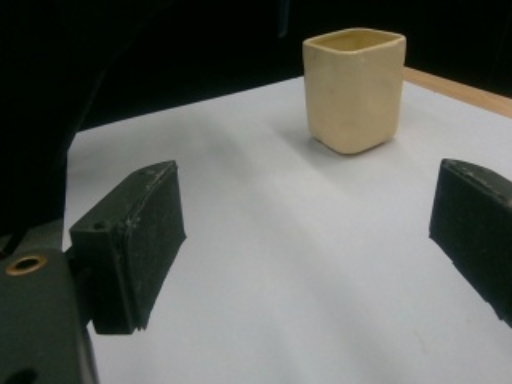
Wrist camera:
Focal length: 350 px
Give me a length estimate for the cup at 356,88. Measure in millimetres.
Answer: 141 millimetres.
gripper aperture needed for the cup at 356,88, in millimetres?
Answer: 99 millimetres.
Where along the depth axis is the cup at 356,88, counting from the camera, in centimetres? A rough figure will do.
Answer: 33 centimetres.
